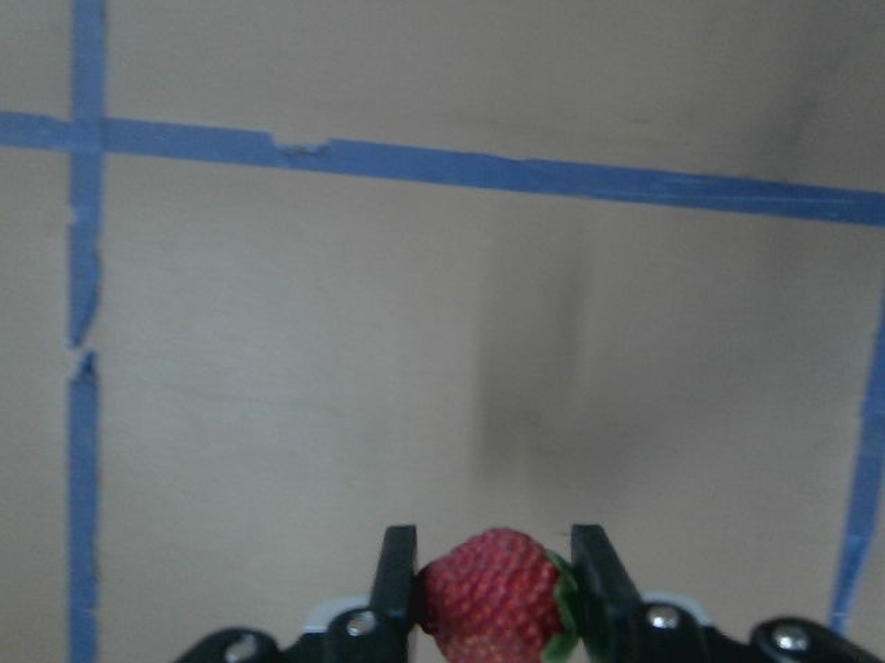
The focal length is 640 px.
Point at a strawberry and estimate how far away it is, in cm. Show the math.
Position in the image: (495, 600)
Opposite edges: (416, 596), (575, 596)
Size in the image = 575 - 416 = 159 px
Actual size ~ 3.3 cm
Distance from the camera = focal length * actual size / size in the image = 640 * 3.3 / 159 = 13.3 cm
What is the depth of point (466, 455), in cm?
19.7
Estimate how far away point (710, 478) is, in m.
0.197
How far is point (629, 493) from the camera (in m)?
0.198
